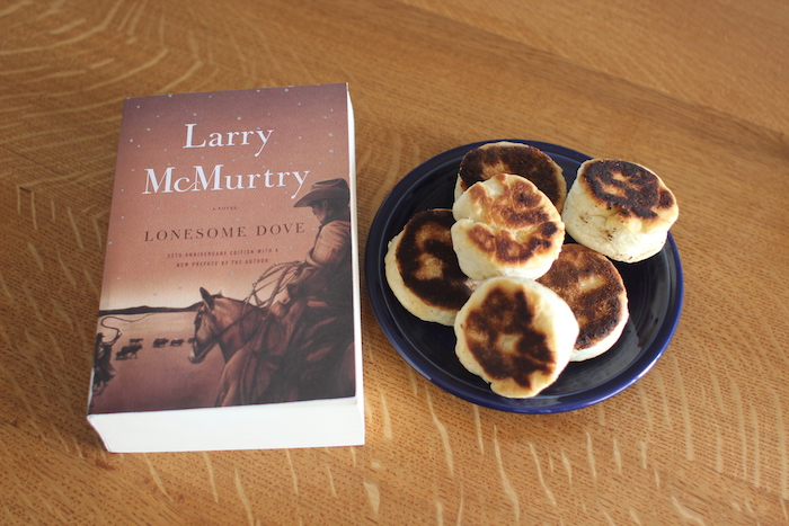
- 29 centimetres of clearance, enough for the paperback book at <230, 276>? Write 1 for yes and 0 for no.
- 1
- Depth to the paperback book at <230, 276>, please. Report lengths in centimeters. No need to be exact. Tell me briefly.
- About 47 centimetres from the camera.
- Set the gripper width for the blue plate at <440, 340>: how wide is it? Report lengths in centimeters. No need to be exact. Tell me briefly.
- Around 18 centimetres across.
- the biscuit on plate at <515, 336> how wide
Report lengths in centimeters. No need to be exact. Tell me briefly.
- About 6 centimetres across.
